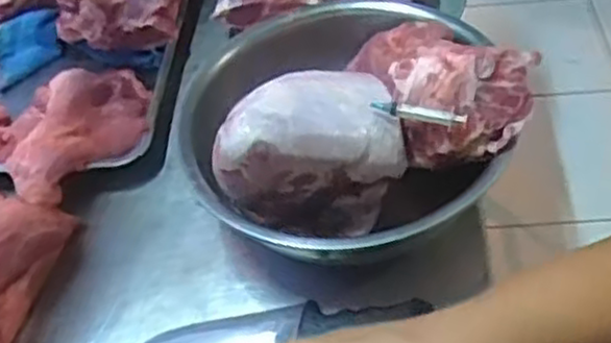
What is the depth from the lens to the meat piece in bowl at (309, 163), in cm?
80.8
